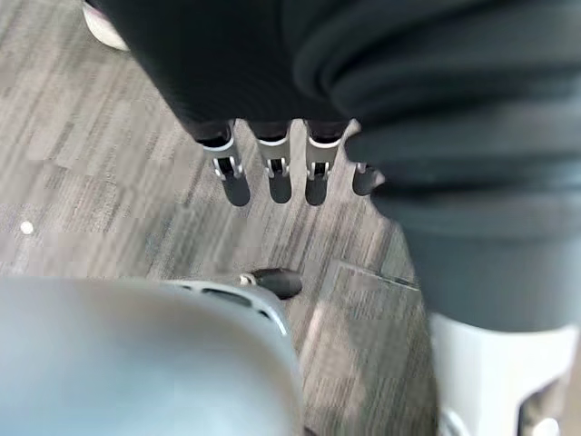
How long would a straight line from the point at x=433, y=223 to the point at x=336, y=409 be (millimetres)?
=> Around 619 mm, point to point.
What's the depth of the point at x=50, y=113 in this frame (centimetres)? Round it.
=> Maybe 58 cm.
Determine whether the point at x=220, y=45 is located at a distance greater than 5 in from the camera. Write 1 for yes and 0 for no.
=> 0
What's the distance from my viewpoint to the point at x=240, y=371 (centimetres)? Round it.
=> Estimated at 13 cm.
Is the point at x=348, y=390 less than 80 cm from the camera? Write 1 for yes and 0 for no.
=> 1
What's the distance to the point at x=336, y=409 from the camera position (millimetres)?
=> Roughly 555 mm.
